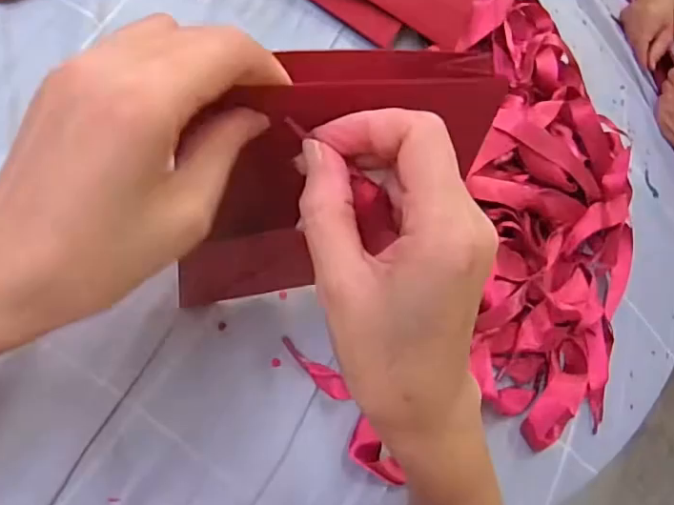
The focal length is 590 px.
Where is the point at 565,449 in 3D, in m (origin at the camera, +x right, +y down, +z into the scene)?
(0.178, 0.146, 0.406)

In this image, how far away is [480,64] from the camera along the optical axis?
23.6 centimetres

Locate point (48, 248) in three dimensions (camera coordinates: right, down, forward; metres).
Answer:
(-0.080, -0.001, 0.150)

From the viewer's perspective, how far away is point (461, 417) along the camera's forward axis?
0.727 ft

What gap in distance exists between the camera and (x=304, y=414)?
0.312 metres

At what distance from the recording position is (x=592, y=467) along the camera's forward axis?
0.418m

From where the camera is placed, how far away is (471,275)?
7.50 inches

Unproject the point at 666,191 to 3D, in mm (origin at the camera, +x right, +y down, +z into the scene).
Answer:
(398, -70, 622)

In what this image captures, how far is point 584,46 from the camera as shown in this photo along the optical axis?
61.8 cm

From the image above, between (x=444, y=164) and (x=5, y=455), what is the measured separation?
22.6 centimetres

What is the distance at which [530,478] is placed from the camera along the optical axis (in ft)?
1.272

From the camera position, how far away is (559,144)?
0.424 meters

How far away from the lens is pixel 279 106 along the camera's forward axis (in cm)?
21.4
